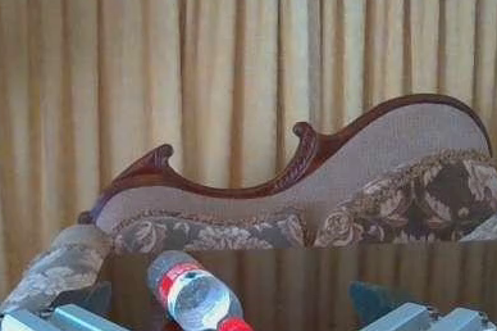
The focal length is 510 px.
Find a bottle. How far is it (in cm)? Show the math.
Position in the image: (197, 300)
Edge pixels: (177, 323), (220, 280)
Apparent size = √((220 - 177)² + (323 - 280)²) = 61 px
Actual size ≈ 6.8 cm
Depth = focal length · actual size / apparent size = 510 · 6.8 / 61 = 56.9 cm
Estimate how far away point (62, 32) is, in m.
2.409
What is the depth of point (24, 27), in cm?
238.7
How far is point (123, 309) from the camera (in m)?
0.620
